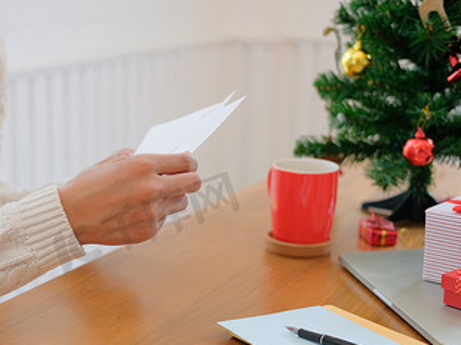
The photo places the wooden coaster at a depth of 125 cm.
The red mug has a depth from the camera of 126 cm.
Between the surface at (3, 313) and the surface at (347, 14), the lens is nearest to the surface at (3, 313).
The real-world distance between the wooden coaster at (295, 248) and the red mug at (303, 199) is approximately 6 cm.
